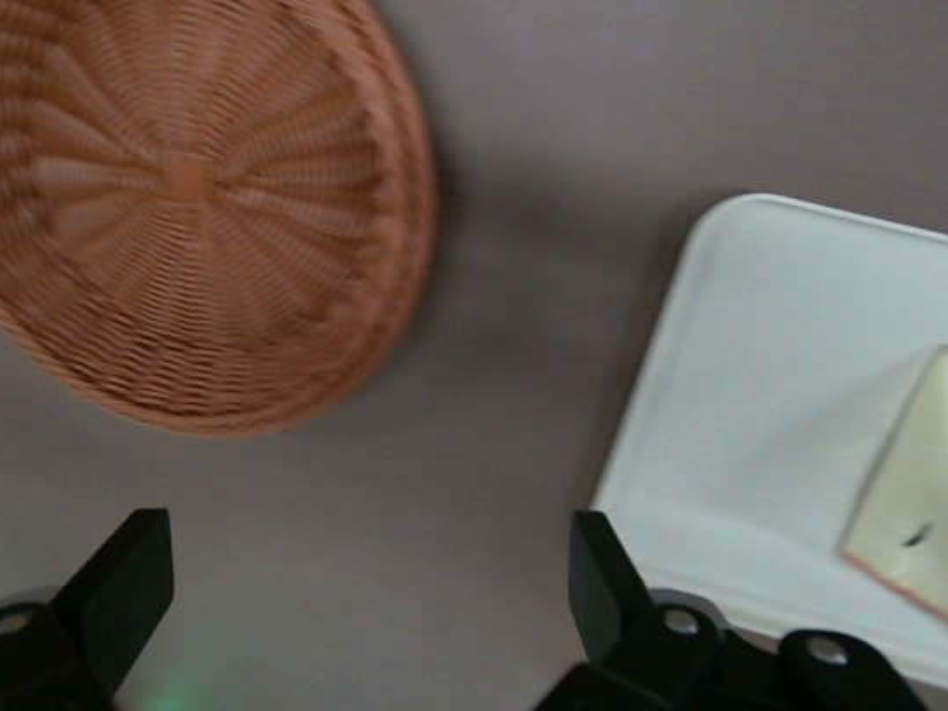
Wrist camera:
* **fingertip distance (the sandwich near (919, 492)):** 36.0 centimetres
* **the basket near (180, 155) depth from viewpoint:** 38.8 centimetres
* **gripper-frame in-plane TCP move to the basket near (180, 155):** Left: 12.8 centimetres, up: 9.7 centimetres
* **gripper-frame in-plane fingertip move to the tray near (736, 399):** Right: 19.0 centimetres, down: 4.0 centimetres
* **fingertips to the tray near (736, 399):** 29.1 centimetres
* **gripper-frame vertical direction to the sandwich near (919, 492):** Down
